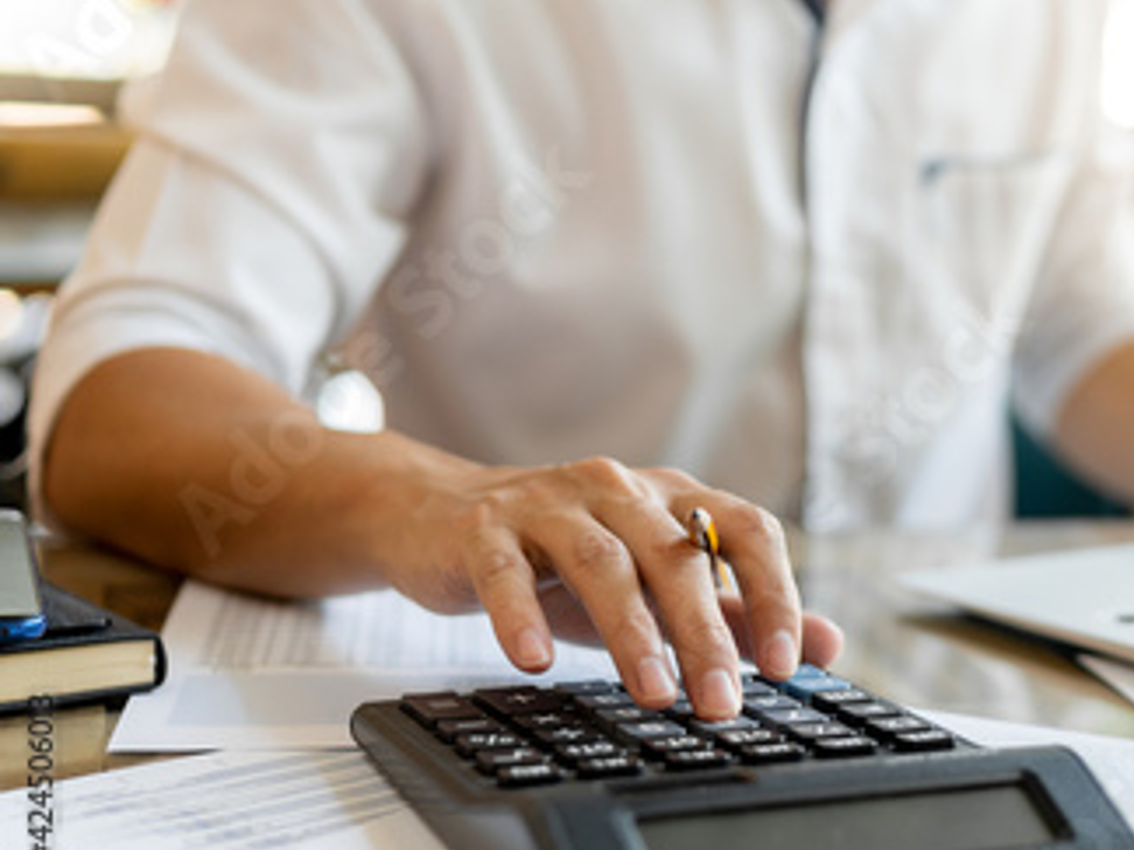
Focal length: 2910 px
I want the one farther from the camera, point (544,155) or the calculator keypad. Point (544,155).
Tell me how far it is between point (866,64) and the black calculator at (754,823). [millimetres] Roughly is fine. 725 mm.
Give the depth of the black calculator relative to the camera. [millimetres] Roughly is fine. 695 mm.
depth of point (866,64)
[millimetres] Roughly is fine. 1362 mm.
Depth reading at point (715,837)? [millimetres] Roughly is fine. 689 mm.
What's the depth to point (446,138)? [millimetres] Roughly is fine. 1281 mm.
Can you estimate how far point (446,138) is from the calculator keypad at (663,732)? [millimetres] Roughly is fine. 586 mm.
